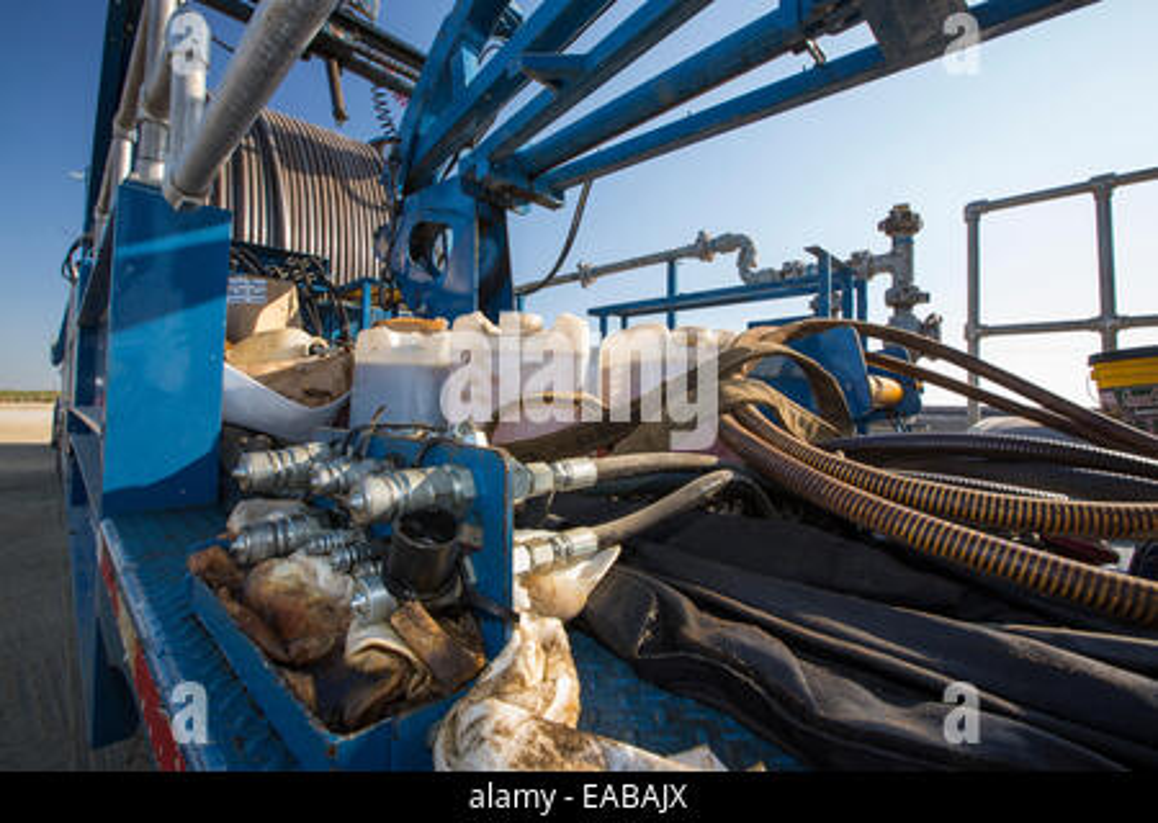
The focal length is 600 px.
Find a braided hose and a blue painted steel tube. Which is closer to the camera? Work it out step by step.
Braided hose: at (979, 484), depth ≈ 88.8 cm
Blue painted steel tube: at (721, 119), depth ≈ 192.8 cm
Compare the depths: 88.8 < 192.8
Answer: braided hose
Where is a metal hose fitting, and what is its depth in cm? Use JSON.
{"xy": [410, 492], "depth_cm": 66.4}
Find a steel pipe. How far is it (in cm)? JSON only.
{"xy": [186, 78], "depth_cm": 101.6}
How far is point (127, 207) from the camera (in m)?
1.087
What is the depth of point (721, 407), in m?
1.086
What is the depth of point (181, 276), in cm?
113.3
